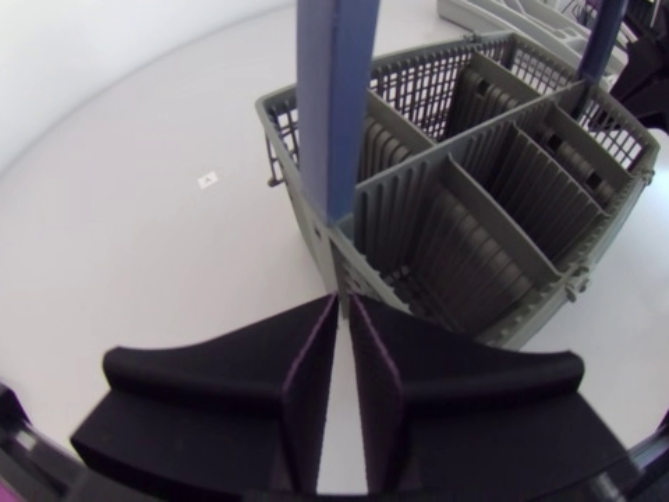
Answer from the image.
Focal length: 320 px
Prompt: Give me the range from the camera to pixel (160, 156). No need to be exact.
Response: 296 millimetres

Prompt: Check which of pixel (140, 283) and pixel (506, 154) is farther from the camera.
Response: pixel (140, 283)

Prompt: For pixel (367, 46) and pixel (392, 113), which is farther from the camera?
Response: pixel (392, 113)

